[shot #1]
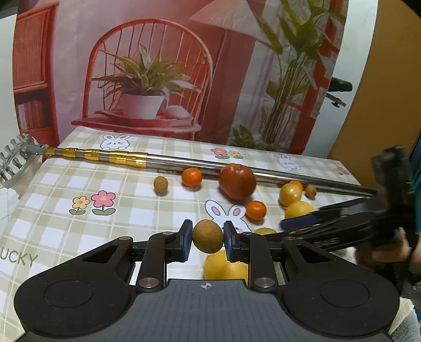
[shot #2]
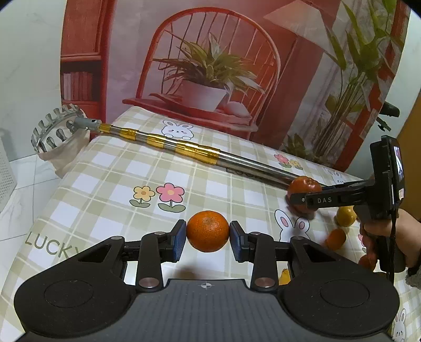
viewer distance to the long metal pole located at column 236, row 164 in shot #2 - 0.35m.
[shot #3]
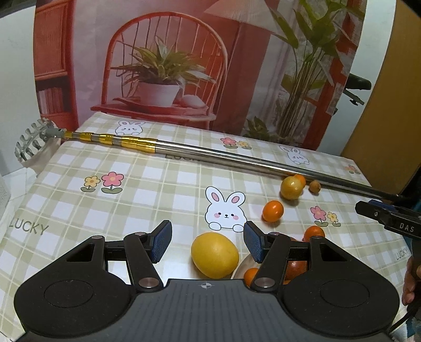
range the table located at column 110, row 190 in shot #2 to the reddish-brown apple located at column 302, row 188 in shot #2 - 0.30m.
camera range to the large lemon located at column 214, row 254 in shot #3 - 0.21m.
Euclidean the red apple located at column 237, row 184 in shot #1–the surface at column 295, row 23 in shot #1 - 0.62m.
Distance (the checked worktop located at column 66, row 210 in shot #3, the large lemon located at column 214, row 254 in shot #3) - 0.23m.
